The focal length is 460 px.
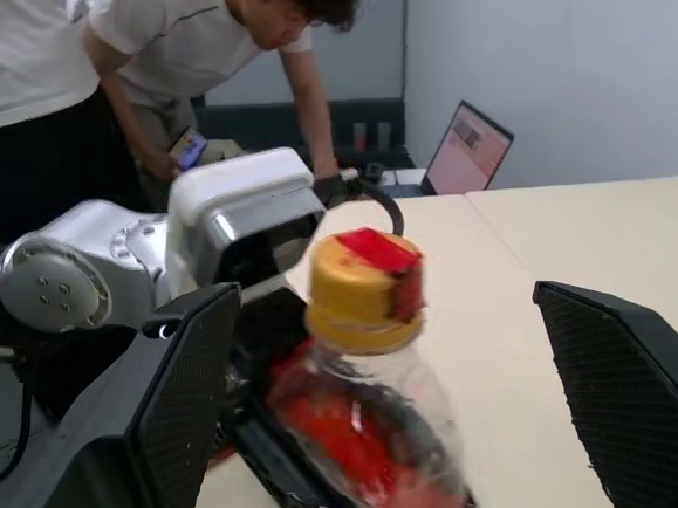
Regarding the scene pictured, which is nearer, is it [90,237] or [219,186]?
[219,186]

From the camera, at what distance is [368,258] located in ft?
0.383

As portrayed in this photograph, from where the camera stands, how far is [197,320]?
0.081 m

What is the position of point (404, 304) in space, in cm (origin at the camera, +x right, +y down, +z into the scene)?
(1.6, 1.3, 11.6)

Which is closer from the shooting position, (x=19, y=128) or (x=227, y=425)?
(x=227, y=425)

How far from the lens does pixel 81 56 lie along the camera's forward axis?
83.8 centimetres

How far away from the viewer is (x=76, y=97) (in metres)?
0.825

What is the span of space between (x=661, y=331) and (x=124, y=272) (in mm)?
209

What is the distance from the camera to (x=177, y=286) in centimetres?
17.6

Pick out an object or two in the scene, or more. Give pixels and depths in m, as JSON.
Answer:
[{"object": "yellow cap", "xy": [365, 287], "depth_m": 0.111}]

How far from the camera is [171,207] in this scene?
0.487ft

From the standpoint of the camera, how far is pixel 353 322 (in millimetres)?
116

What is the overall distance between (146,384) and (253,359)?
0.347 ft

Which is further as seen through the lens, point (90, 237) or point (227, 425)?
point (90, 237)

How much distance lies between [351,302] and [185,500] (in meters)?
0.056

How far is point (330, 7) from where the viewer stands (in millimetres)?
836

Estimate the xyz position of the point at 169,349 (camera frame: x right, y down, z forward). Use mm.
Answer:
(-26, 15, 72)

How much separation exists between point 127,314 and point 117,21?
88.8 cm
